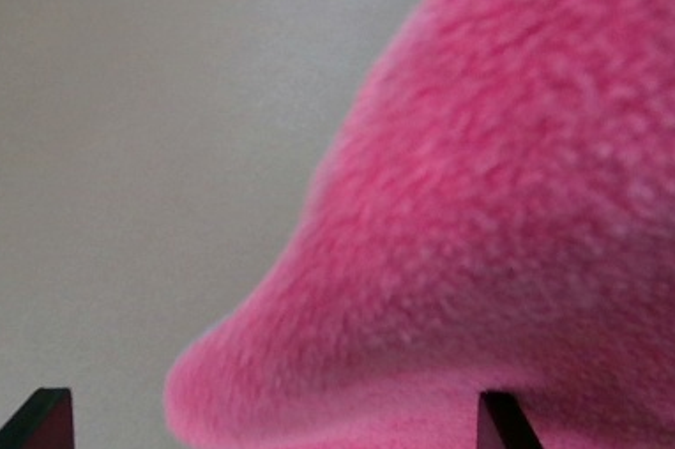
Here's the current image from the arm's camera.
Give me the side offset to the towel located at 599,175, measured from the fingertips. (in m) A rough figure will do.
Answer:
0.05 meters right
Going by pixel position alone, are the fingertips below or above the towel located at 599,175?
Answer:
below
